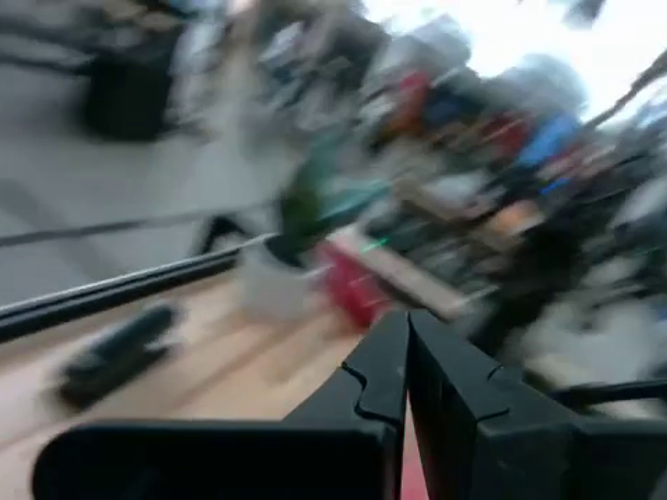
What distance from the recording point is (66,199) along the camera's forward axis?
234.1 centimetres

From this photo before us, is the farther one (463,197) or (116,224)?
(116,224)

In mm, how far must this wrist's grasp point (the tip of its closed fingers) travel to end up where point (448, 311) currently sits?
712

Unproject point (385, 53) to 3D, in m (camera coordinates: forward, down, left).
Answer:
(4.736, -2.082, -0.558)

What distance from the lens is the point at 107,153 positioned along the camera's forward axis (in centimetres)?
305.9

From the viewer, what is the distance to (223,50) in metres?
4.346

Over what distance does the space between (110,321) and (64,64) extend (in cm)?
337.3

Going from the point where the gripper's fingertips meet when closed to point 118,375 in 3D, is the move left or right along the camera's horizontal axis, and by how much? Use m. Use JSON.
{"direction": "left", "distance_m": 0.205}

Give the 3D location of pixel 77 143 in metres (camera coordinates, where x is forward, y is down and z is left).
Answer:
(2.995, -0.675, 1.622)

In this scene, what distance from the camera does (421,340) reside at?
83 mm

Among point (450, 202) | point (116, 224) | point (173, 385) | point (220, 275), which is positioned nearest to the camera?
point (173, 385)

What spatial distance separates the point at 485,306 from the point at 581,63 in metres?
3.957

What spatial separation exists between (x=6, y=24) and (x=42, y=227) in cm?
170.0

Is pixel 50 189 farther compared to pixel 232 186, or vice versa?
pixel 232 186

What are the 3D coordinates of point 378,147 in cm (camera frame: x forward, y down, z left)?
(491.5, -111.7, -50.3)

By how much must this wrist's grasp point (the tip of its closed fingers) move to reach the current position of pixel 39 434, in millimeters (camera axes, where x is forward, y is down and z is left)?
(240, 116, 236)

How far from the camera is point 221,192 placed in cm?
324.9

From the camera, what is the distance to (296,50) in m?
5.096

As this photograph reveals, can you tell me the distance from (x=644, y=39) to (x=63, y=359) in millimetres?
4507

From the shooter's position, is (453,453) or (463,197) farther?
(463,197)

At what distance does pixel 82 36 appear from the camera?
10.407 ft

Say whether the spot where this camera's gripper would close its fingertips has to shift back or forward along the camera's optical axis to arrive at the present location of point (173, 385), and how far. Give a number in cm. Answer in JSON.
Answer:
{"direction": "forward", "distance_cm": 32.7}

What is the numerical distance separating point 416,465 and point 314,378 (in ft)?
0.481

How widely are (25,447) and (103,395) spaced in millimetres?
67

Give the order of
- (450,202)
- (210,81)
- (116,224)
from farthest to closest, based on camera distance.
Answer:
(210,81) > (116,224) > (450,202)

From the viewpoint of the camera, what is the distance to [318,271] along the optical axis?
0.596 metres

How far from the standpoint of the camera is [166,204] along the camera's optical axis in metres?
2.748
